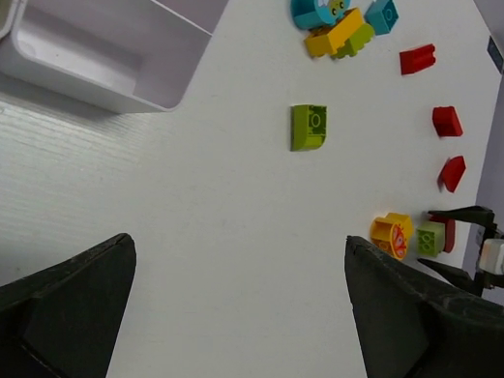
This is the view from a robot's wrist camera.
Measure the width of the lime brick from the image. I need it in cm. Round it. Write numbers in words.
=> Four centimetres
